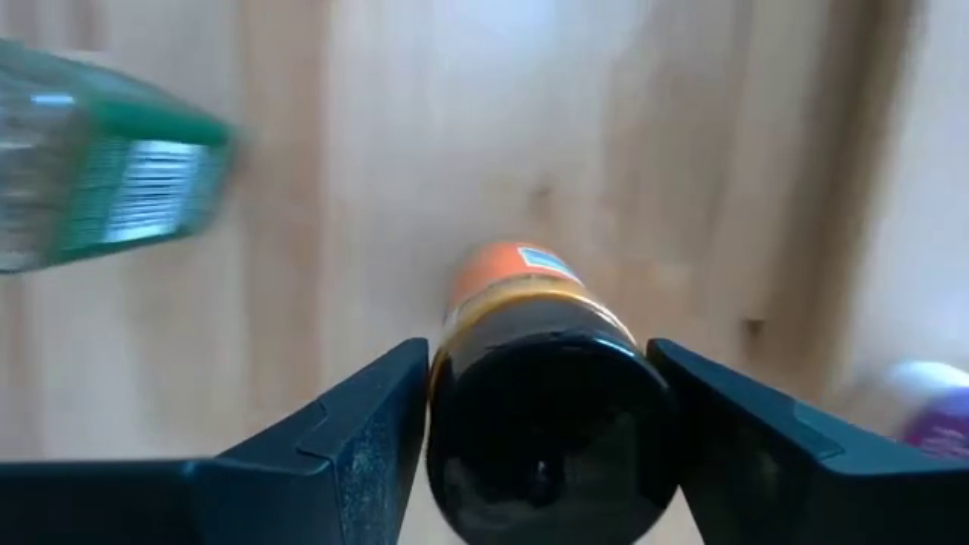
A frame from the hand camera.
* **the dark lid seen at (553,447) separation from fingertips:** 31 millimeters.
